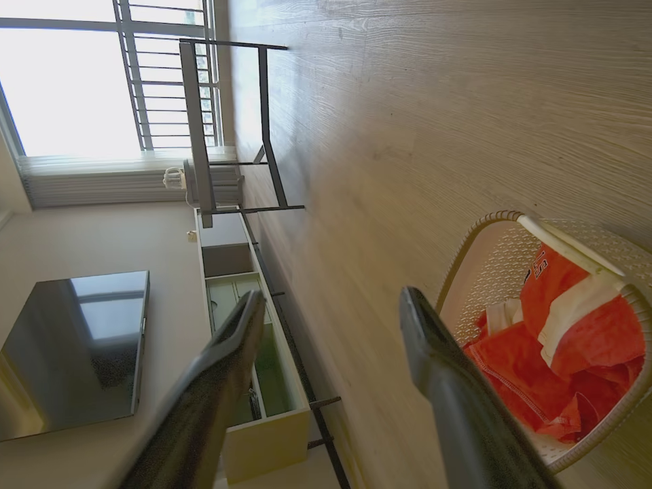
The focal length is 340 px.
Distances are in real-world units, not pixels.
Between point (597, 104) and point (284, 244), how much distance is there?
1747mm

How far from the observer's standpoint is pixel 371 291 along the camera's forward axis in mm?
1021

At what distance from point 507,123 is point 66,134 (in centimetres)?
371.8

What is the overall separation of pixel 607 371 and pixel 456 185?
1.266 ft

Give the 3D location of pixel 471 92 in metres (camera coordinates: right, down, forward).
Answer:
(0.253, -0.265, 0.573)

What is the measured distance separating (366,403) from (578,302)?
95.1 centimetres

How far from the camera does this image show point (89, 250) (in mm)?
2579

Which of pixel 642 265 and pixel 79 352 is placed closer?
pixel 642 265

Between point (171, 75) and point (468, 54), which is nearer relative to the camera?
point (468, 54)

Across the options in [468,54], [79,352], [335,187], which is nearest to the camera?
[468,54]

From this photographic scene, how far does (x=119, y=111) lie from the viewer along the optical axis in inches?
120.52

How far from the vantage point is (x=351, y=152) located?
1049mm

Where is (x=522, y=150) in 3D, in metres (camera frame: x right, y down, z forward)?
(0.295, -0.141, 0.494)

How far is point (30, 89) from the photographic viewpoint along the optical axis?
8.974 feet

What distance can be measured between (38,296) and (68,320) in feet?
1.116

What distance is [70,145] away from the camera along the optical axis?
305.5 cm

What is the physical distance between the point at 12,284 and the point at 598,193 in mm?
3036

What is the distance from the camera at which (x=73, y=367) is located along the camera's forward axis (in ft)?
5.269

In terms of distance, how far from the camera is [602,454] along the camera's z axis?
41.7cm

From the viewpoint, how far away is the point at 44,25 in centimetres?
257.1

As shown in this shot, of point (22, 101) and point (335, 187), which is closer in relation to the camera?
point (335, 187)

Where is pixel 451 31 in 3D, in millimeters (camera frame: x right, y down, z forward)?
(231, -390, 601)

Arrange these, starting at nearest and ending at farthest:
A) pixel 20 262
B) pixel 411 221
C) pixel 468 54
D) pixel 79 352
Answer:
pixel 468 54 → pixel 411 221 → pixel 79 352 → pixel 20 262
